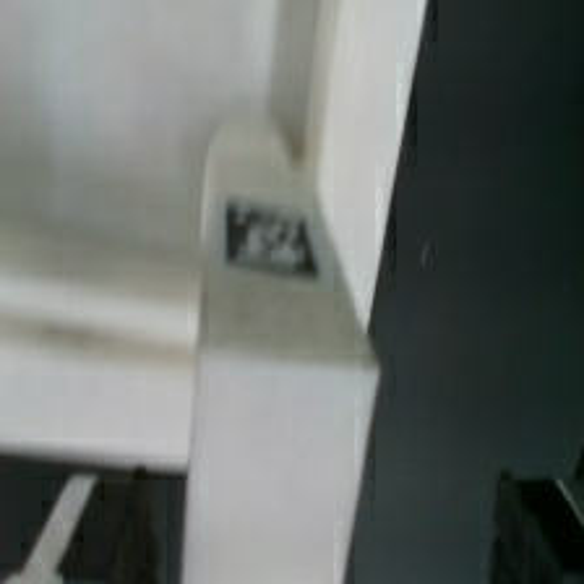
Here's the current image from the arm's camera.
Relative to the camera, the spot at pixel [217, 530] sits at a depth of 7.4 cm.
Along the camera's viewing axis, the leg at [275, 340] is 7.1 cm out.
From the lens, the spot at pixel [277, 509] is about 7.5 cm away.
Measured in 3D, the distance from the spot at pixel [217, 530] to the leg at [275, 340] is 2.2 cm.
